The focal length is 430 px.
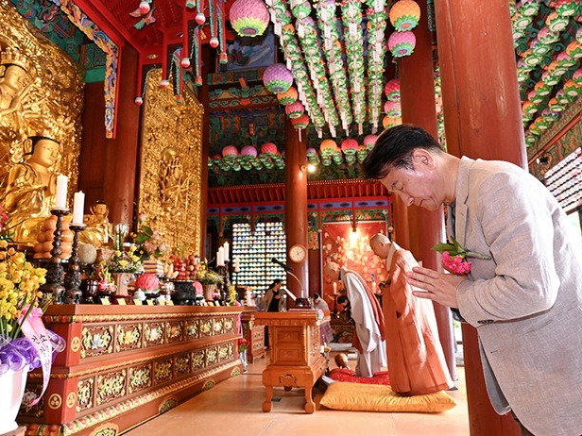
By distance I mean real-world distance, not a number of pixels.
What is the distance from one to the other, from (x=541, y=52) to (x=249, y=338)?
586 centimetres

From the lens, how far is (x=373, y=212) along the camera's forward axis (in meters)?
12.9

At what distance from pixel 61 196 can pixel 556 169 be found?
8.85m

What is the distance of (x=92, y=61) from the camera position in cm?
637

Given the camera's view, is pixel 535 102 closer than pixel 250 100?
Yes

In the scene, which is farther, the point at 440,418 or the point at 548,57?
the point at 548,57

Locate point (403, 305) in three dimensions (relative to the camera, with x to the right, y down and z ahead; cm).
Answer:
(93, 72, 354)

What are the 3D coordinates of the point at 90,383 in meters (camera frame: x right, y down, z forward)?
(-1.13, 0.93, 2.37)

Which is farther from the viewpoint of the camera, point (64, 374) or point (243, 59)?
point (243, 59)

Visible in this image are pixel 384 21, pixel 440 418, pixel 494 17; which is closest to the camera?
pixel 494 17

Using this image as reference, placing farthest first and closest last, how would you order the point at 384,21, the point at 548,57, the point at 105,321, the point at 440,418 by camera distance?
the point at 548,57 > the point at 384,21 > the point at 440,418 > the point at 105,321

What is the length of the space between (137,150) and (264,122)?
18.5ft

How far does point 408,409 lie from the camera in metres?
3.18

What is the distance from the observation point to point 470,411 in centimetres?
177

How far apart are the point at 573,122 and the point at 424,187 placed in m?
8.12

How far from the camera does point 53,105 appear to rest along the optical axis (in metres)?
5.70

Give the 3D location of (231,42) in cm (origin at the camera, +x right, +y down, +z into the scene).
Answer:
(-126, -374, 908)

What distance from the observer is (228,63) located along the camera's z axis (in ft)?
29.6

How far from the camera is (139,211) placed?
603cm

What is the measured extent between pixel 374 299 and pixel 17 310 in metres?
3.72

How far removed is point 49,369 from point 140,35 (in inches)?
209

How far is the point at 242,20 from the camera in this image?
4593 mm

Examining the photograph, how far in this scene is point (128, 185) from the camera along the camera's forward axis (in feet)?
18.9
